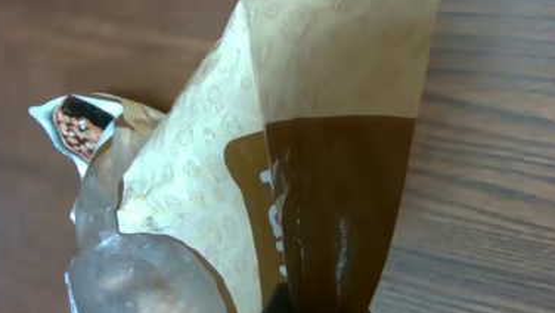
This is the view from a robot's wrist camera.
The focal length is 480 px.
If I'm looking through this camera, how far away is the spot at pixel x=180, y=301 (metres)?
0.156 metres.
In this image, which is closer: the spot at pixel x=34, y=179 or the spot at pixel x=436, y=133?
The spot at pixel x=436, y=133.
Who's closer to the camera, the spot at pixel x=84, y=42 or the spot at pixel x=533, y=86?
The spot at pixel x=533, y=86.
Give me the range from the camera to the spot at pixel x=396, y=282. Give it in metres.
0.207 metres.
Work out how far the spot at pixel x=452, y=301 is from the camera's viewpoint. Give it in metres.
0.200 metres.
